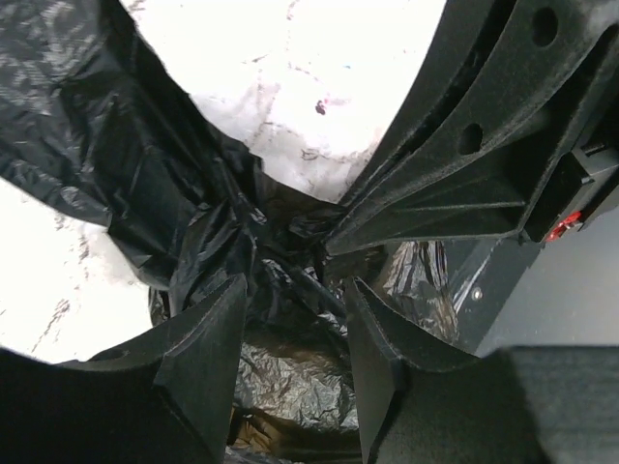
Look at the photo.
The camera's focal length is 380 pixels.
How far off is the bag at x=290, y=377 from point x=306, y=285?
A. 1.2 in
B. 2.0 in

B

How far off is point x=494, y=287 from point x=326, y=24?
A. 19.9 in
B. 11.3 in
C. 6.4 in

B

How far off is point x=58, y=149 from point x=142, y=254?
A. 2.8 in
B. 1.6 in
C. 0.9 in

A

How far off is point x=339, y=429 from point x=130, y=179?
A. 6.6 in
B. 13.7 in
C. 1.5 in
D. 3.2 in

A

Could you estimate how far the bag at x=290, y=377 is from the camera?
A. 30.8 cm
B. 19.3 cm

B

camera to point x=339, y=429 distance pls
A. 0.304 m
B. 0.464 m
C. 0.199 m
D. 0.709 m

C

